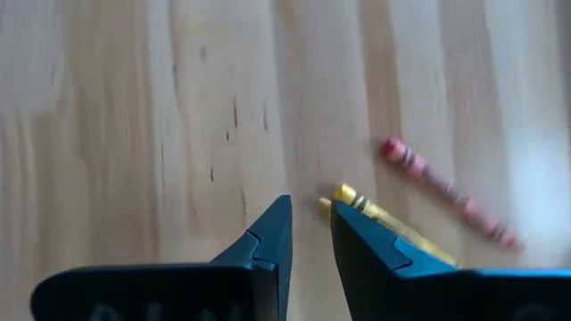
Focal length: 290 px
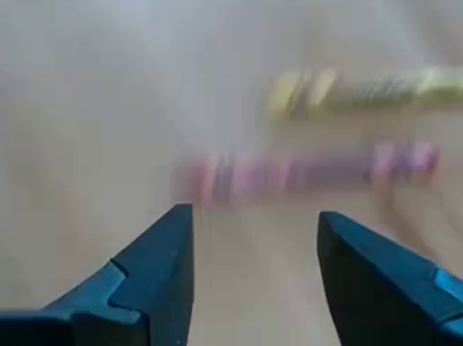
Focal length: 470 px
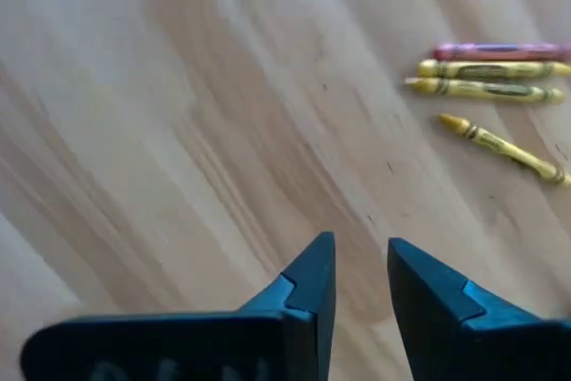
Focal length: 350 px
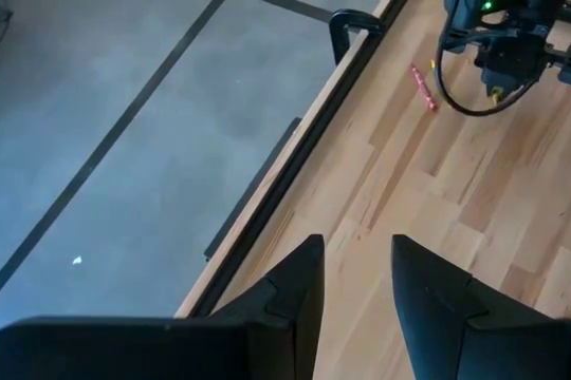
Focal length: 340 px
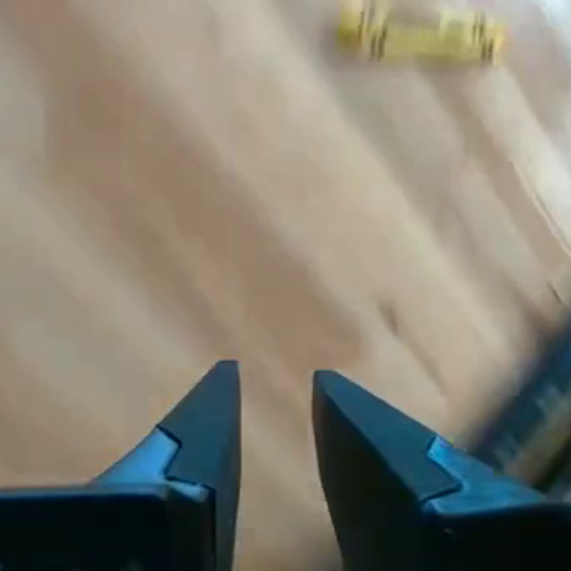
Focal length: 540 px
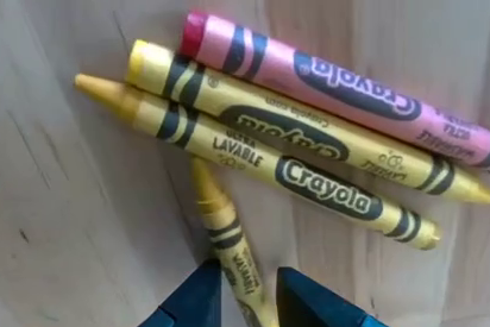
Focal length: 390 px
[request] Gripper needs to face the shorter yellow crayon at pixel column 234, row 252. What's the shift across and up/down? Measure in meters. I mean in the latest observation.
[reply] left: 0.007 m; up: 0.011 m
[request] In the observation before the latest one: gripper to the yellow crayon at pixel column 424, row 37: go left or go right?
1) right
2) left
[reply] 1
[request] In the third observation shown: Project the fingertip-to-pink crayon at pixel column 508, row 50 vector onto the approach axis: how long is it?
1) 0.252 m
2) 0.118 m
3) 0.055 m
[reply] 2
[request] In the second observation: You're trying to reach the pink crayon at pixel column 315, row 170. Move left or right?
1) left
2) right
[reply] 2
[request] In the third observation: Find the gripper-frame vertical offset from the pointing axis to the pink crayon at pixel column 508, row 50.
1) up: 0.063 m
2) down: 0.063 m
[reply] 1
